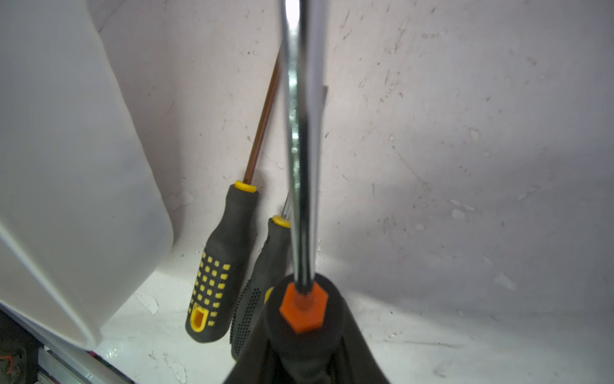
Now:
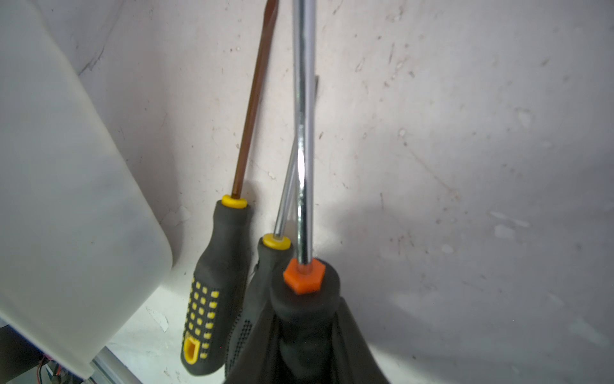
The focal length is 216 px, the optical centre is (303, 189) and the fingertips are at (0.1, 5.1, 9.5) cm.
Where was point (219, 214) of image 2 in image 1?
[233, 196]
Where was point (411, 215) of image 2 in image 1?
[395, 202]
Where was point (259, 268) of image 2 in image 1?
[269, 243]
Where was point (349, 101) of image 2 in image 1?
[352, 110]
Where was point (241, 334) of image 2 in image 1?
[251, 300]
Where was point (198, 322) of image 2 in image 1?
[208, 293]
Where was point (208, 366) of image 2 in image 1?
[214, 333]
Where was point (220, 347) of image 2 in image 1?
[226, 316]
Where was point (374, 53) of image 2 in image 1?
[374, 75]
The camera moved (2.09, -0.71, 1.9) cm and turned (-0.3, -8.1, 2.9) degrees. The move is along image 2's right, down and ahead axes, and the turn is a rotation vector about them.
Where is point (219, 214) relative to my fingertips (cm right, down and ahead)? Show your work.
Match in image 1: (233, 196)
Lens distortion: small
Corrected for the turn = (233, 196) rotated by (0.3, 8.1, -2.9) degrees = (266, 197)
Parallax in x = 266 - 219 = 47 px
Pixels from centre = 266 - 303 = -37 px
Depth = (focal length * move right - pixels from centre * move ahead) / parallax = (216 * 2.09 - (-37) * 1.9) / 47 = (451.44 - (-70.3)) / 47 = 521.74 / 47 = 11.1 cm
Right of the camera = (x - centre x) * depth / focal length = (219 - 303) * 11.1 / 216 = -4.3 cm
Down from the camera = (y - centre y) * depth / focal length = (214 - 189) * 11.1 / 216 = 1.3 cm
From the fingertips = (right, down, depth) - fingertips = (-4.3, 1.3, 11.1) - (0.1, 5.1, 9.5) = (-4.4, -3.8, 1.6) cm
Between the fingers? no
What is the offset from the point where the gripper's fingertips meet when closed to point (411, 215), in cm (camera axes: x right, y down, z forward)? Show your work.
Match in image 1: (395, 202)
Lens distortion: small
Corrected for the turn = (395, 202) rotated by (0.3, 8.1, -2.9) degrees = (434, 196)
Parallax in x = 434 - 411 = 23 px
Pixels from centre = 434 - 303 = 131 px
Depth = (focal length * move right - pixels from centre * move ahead) / parallax = (216 * 2.09 - 131 * 1.9) / 23 = (451.44 - 248.9) / 23 = 202.54 / 23 = 8.8 cm
Right of the camera = (x - centre x) * depth / focal length = (411 - 303) * 8.8 / 216 = 4.4 cm
Down from the camera = (y - centre y) * depth / focal length = (215 - 189) * 8.8 / 216 = 1.1 cm
From the fingertips = (right, down, depth) - fingertips = (4.4, 1.1, 8.8) - (0.1, 5.1, 9.5) = (4.3, -4.0, -0.7) cm
Between the fingers? no
